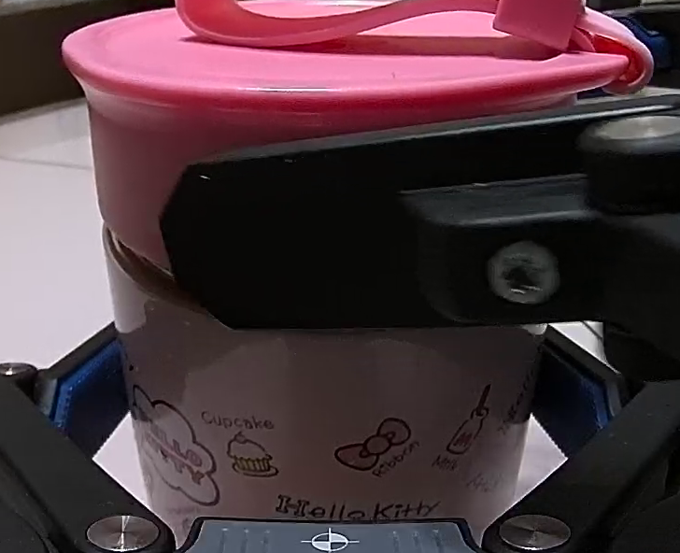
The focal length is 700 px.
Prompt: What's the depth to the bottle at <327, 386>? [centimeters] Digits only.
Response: 9.3

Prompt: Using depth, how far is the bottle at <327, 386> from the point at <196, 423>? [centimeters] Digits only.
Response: 2.1

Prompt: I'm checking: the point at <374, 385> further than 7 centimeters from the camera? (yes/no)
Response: yes

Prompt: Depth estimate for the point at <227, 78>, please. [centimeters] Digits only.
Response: 7.8

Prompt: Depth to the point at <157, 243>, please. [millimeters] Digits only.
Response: 92

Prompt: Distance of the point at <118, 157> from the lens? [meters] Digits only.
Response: 0.089

